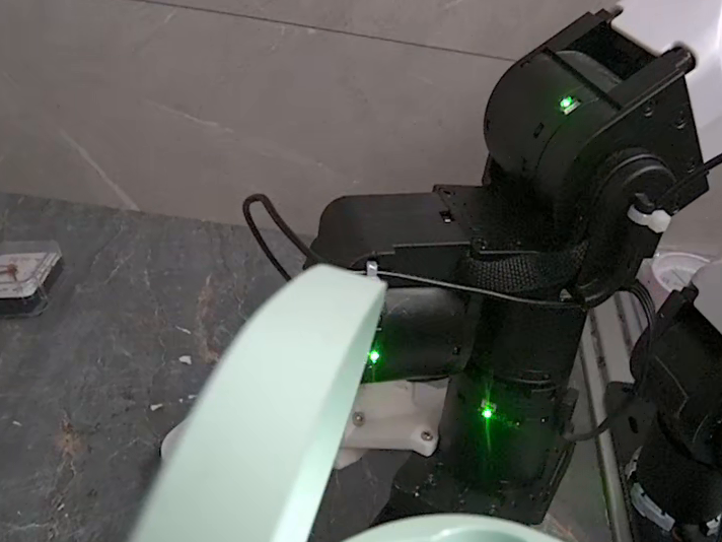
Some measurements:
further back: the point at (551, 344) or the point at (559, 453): the point at (559, 453)
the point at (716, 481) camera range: 40.8 centimetres
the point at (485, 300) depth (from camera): 27.8 centimetres
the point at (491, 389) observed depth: 30.2 centimetres
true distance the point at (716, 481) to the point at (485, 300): 24.5 centimetres
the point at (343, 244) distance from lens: 26.0 centimetres
